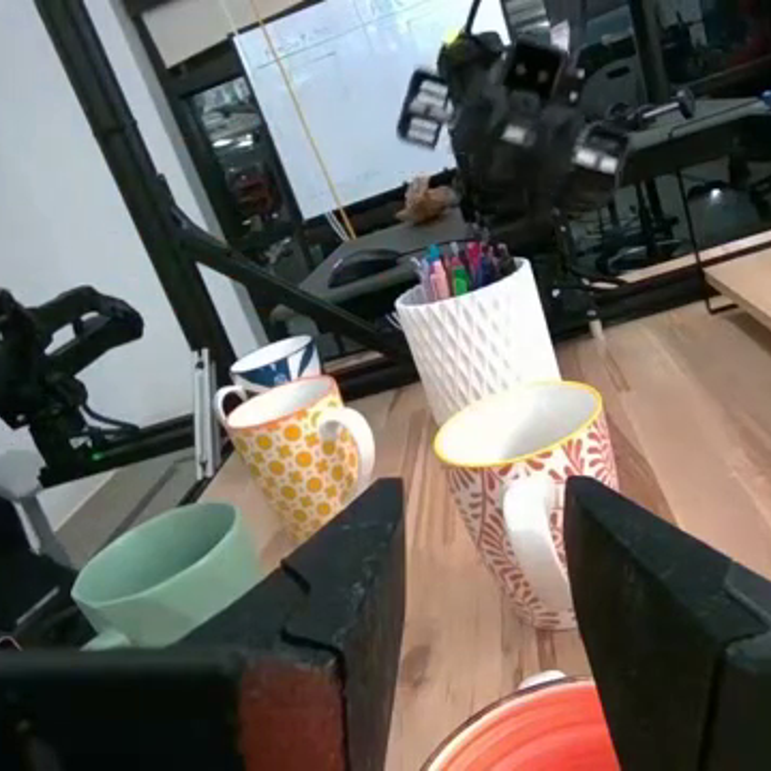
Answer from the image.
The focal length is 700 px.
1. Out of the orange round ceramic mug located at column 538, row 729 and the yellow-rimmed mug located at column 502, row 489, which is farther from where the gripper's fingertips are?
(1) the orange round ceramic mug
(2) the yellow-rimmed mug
2
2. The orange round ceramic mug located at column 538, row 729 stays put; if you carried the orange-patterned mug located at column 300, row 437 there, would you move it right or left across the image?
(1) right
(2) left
1
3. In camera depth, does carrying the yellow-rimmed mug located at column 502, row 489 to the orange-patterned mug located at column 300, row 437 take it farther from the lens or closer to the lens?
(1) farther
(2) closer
1
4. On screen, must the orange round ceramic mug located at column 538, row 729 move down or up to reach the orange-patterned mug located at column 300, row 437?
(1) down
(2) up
2
